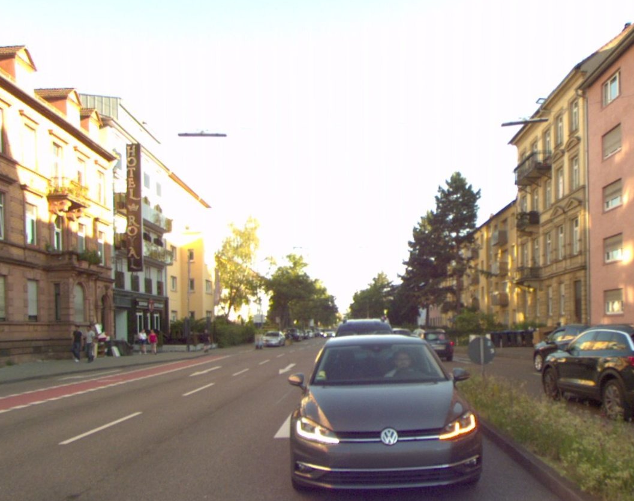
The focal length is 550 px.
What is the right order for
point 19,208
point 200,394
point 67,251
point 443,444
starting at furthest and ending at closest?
point 67,251
point 19,208
point 200,394
point 443,444

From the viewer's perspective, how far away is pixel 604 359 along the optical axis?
29.0ft

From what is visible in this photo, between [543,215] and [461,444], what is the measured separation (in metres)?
38.6

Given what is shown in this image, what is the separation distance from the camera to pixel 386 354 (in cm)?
611

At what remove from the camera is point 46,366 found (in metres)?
25.6

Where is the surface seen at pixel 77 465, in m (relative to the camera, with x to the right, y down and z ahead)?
(-3.13, 2.82, 7.01)

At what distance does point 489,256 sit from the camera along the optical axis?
5546 centimetres

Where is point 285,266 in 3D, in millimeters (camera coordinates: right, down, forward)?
(-3148, 1941, 57321)

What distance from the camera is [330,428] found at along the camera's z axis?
455 centimetres

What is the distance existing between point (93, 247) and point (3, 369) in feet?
38.8

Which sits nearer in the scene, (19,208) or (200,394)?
(200,394)

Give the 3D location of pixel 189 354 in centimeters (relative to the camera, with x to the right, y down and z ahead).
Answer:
(-831, 693, 3593)

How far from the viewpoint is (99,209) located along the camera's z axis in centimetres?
3630

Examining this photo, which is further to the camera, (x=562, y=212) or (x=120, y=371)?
(x=562, y=212)

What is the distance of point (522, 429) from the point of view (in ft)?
22.6

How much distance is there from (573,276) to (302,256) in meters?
31.3

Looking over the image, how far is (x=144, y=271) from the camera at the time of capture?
37604 mm

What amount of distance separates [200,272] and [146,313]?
10471 millimetres

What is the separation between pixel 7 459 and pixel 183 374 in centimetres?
1408

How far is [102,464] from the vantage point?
22.8ft

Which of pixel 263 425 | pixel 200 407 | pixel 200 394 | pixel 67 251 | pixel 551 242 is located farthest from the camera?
pixel 551 242

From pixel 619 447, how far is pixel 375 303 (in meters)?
64.7

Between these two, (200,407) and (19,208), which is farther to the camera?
(19,208)
